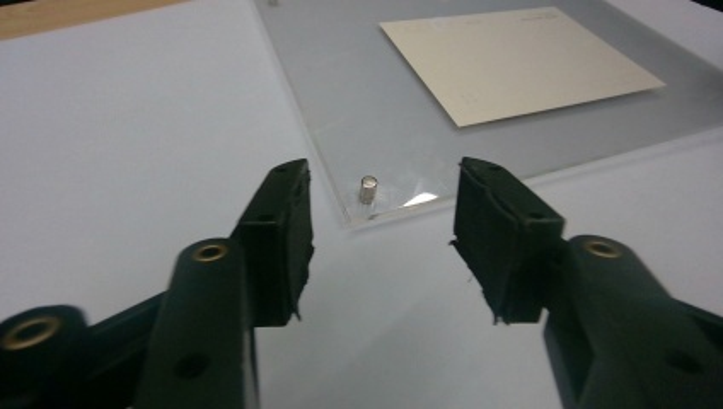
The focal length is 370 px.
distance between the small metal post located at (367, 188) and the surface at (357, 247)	0.03 m.
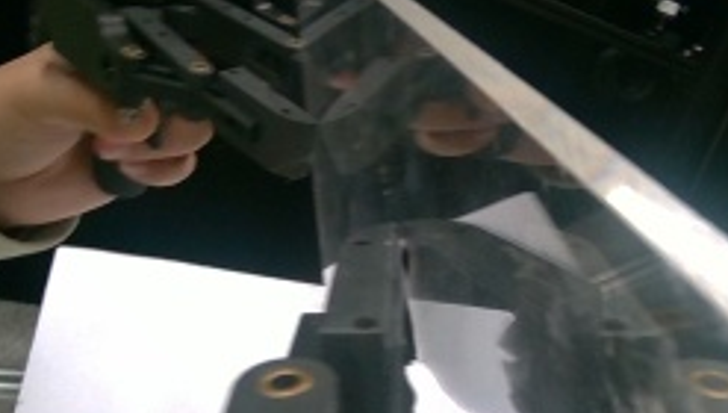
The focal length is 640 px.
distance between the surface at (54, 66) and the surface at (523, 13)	1.18 m.
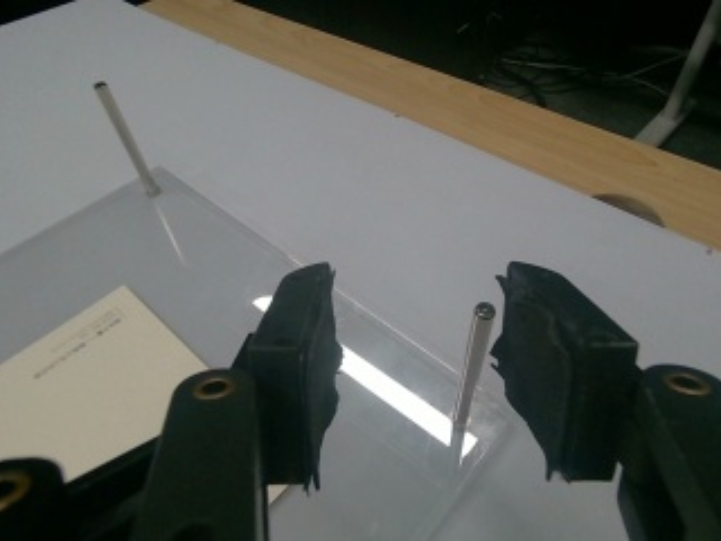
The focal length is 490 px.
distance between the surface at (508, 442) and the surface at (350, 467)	0.06 m.
